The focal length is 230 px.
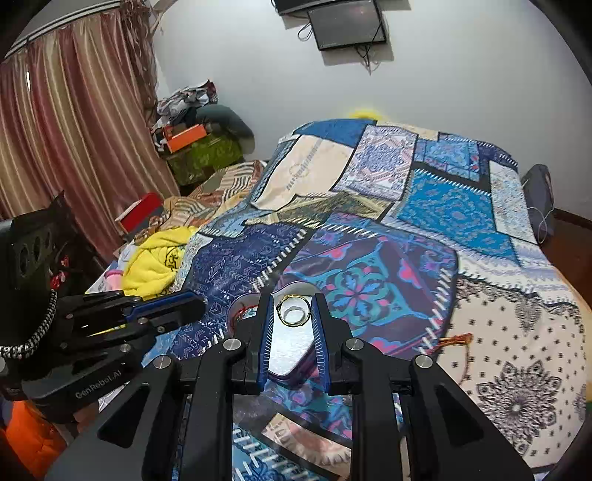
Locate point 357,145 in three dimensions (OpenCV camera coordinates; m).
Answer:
(0.201, -0.289, 0.601)

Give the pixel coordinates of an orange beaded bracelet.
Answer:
(459,339)

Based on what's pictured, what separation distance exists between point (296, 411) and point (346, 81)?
4.838ft

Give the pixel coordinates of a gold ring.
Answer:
(293, 315)

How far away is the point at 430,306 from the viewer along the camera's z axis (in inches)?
7.54

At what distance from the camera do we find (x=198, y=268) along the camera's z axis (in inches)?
14.38

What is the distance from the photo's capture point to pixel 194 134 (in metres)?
1.335

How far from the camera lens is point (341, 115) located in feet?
4.095

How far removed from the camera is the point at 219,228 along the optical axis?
17.94 inches

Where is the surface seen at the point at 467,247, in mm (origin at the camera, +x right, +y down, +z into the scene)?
(286, 4, 283)

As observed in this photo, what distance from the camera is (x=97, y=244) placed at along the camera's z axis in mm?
1258

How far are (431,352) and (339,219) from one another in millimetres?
226

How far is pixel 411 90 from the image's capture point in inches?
36.22

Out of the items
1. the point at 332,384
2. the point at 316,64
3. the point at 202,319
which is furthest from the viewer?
the point at 316,64

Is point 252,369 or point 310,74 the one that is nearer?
point 252,369

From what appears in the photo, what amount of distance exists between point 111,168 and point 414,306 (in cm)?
199.4

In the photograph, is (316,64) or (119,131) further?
(119,131)

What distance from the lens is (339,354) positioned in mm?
75

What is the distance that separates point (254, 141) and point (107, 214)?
130.7 centimetres
